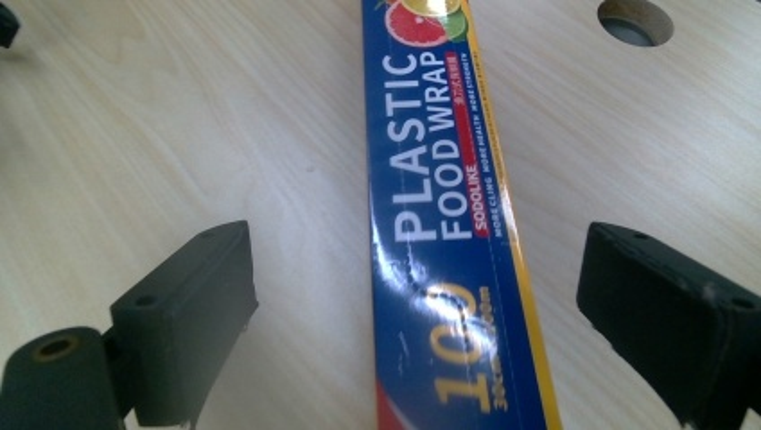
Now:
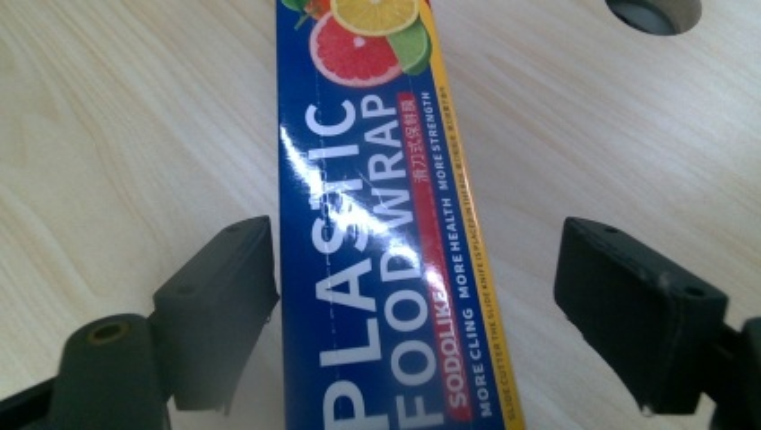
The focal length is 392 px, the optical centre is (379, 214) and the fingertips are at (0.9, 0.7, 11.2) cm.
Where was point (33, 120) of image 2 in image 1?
[158, 74]
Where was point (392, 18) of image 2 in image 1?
[442, 7]
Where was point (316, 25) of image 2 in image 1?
[389, 8]
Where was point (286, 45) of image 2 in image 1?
[368, 18]
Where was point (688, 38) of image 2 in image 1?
[663, 50]
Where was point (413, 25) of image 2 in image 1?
[456, 12]
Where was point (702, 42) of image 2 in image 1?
[673, 53]
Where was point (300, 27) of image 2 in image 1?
[378, 9]
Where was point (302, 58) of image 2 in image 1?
[380, 27]
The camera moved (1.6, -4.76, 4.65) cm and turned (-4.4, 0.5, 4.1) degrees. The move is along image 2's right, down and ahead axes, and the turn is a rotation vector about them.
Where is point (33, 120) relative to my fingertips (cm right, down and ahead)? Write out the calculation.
Match in image 1: (158, 74)
Lens distortion: small
With the camera's turn undone = (158, 74) rotated by (4.4, -0.5, -4.1) degrees = (136, 55)
Parallax in x = 136 - 33 = 103 px
Pixels from centre = 136 - 379 = -243 px
Depth = (focal length * move right - pixels from centre * move ahead) / parallax = (392 * 1.6 - (-243) * 4.65) / 103 = (627.2 - (-1129.95)) / 103 = 1757.15 / 103 = 17.1 cm
Right of the camera ~ -15.3 cm
Down from the camera ~ -4.1 cm
From the fingertips = (right, down, depth) - fingertips = (-15.3, -4.1, 17.1) - (0.9, 0.7, 11.2) = (-16.2, -4.8, 5.9) cm
Between the fingers? no
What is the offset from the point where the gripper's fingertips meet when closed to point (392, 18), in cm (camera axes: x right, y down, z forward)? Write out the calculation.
Match in image 1: (442, 7)
Lens distortion: small
With the camera's turn undone = (442, 7) rotated by (4.4, -0.5, -4.1) degrees = (425, -37)
Parallax in y = -37 - 18 = -55 px
Pixels from centre = -37 - 214 = -251 px
Depth = (focal length * move down - pixels from centre * move ahead) / parallax = (392 * (-4.76) - (-251) * 4.65) / (-55) = (-1865.92 - (-1167.15)) / (-55) = -698.77 / (-55) = 12.7 cm
Right of the camera = (x - centre x) * depth / focal length = (392 - 379) * 12.7 / 392 = 0.4 cm
Down from the camera = (y - centre y) * depth / focal length = (18 - 214) * 12.7 / 392 = -6.3 cm
From the fingertips = (right, down, depth) - fingertips = (0.4, -6.3, 12.7) - (0.9, 0.7, 11.2) = (-0.5, -7.0, 1.5) cm
Between the fingers? no
